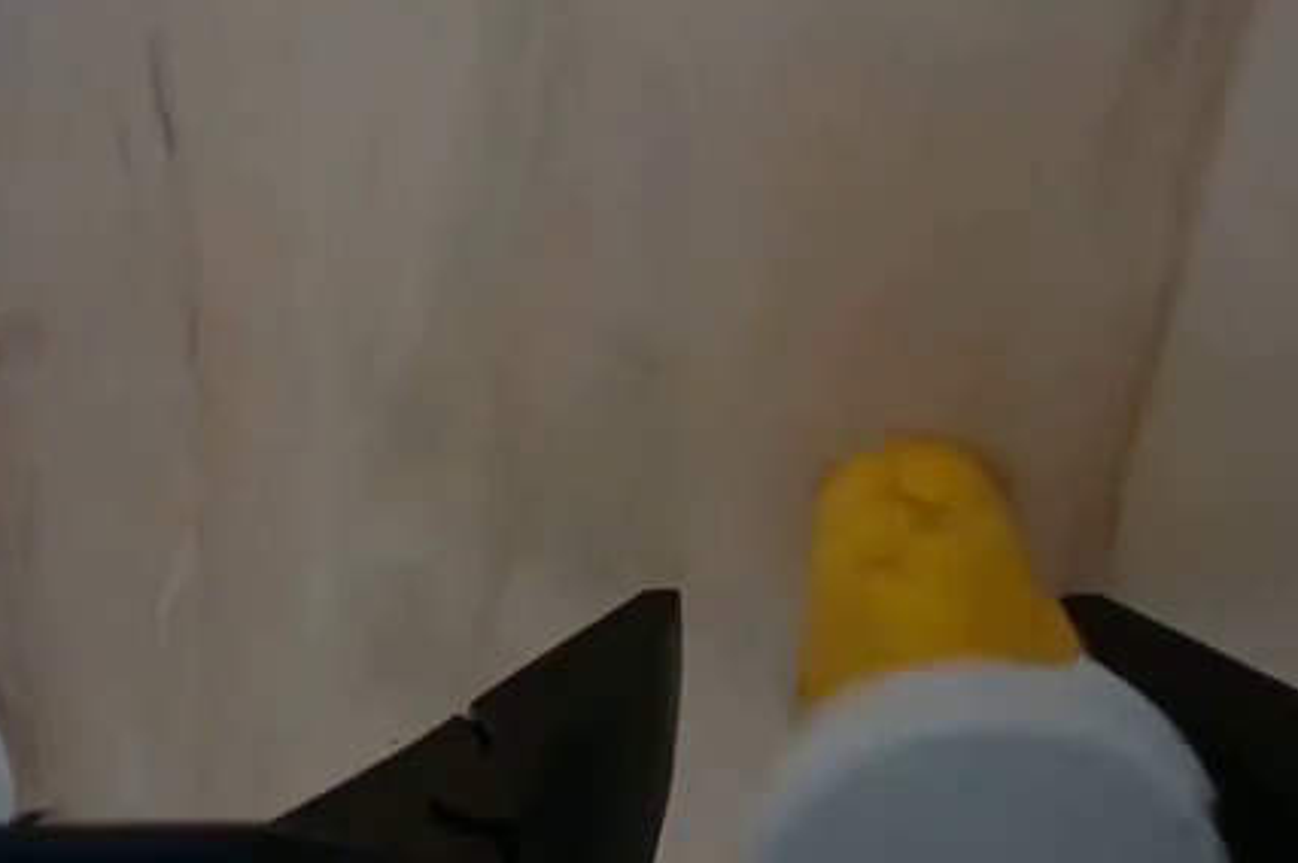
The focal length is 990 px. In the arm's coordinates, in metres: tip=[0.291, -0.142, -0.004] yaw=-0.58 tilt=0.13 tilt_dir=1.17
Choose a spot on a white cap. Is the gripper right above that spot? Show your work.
White cap: at (986, 843)
Where the gripper would land: (885, 646)
Error right in the picture ~ 0.002 m
Error up in the picture ~ 0.012 m (measured in the arm's xy plane; from this camera angle, the point appears below the landing spot)
Picture right, in the arm's axes = (cos(yaw), sin(yaw)) = (cos(-0.58), sin(-0.58)) = (0.836, -0.548)
Picture up, in the arm's axes = (-sin(yaw), cos(yaw)) = (0.548, 0.836)
Move = error right * picture right + error up * picture up = 0.002 * (0.836, -0.548) + 0.012 * (0.548, 0.836) = (0.008, 0.009) m
New position = tip + move = (0.291, -0.142) + (0.008, 0.009) = (0.299, -0.133) m
Distance to move = sqrt(0.008**2 + 0.009**2) = 0.012 m
Lined up (within 0.02 m)? 0.012 < 0.02, so yes
